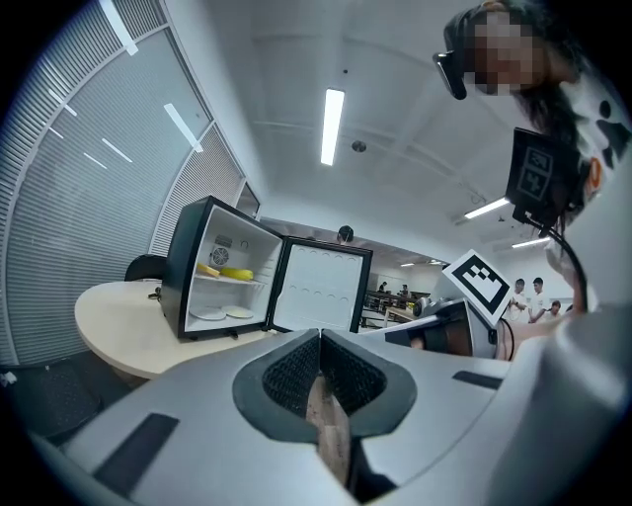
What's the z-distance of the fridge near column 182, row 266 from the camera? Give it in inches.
14.7 in, roughly.
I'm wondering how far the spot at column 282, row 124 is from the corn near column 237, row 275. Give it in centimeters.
approx 249.1 cm
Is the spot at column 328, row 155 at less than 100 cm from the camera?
nope
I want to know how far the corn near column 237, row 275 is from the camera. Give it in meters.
It's 0.616 m away.
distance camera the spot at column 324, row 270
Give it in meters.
Close to 0.667 m.
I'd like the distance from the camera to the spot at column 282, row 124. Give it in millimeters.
Maybe 1884 mm.
